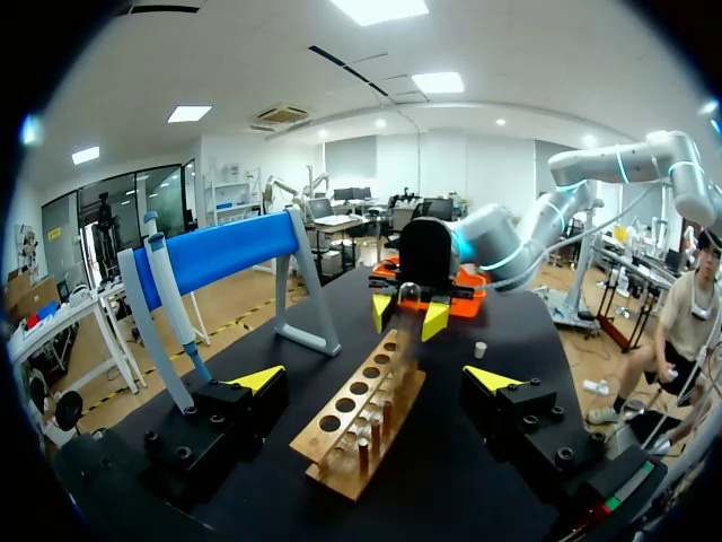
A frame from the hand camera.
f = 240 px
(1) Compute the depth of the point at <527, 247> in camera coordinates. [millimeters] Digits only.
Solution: 396
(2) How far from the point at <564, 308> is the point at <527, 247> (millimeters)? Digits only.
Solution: 2169
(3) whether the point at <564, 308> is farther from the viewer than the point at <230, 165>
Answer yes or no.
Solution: no
